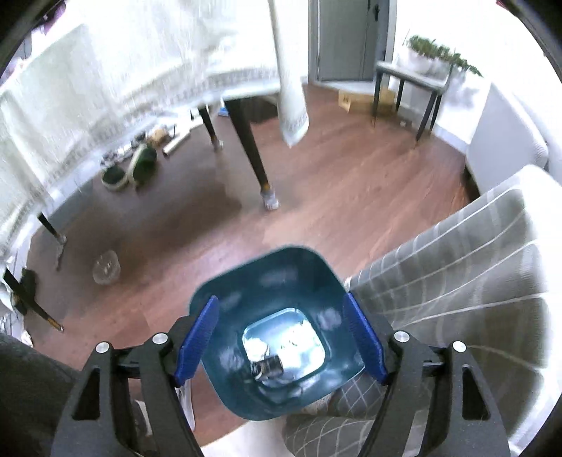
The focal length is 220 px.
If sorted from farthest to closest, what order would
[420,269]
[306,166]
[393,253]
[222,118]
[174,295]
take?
[222,118], [306,166], [174,295], [393,253], [420,269]

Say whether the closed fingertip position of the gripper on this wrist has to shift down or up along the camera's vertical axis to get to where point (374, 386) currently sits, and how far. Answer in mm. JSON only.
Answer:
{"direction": "down", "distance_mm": 199}

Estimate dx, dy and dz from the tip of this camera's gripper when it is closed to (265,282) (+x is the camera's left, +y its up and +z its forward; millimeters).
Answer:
(31, -49, 274)

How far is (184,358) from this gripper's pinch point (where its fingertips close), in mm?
73

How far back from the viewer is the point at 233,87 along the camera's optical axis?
33.9 cm

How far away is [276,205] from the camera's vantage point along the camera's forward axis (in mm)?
772

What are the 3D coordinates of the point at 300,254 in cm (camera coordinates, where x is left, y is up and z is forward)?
(-3.3, -2.9, 35.0)

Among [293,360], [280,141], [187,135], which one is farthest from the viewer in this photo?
[187,135]

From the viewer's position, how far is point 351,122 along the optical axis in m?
1.194

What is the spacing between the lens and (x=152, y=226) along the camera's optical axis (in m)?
0.761

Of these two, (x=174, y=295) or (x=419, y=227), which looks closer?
(x=174, y=295)

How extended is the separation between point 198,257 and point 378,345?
67.3cm

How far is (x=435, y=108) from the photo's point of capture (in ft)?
3.204

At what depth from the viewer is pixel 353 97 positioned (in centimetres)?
128.4

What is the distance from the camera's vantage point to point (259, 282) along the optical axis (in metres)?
0.393

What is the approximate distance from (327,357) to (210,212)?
632 millimetres

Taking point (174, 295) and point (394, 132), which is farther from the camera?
point (394, 132)

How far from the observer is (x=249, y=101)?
1.103m

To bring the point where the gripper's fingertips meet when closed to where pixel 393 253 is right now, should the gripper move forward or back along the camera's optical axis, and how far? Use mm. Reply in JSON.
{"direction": "forward", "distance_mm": 152}

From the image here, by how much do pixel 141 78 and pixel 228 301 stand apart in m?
0.436

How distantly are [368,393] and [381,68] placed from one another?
1.385 metres

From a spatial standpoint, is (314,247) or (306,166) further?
(306,166)

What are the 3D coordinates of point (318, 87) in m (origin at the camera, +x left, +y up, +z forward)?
(-0.369, 1.446, 1.699)

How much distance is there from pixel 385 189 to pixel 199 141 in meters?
1.038

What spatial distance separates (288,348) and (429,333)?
1.380 ft

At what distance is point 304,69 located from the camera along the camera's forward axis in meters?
1.677

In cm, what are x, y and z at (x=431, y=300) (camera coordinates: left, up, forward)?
(-15.8, -6.7, 18.0)
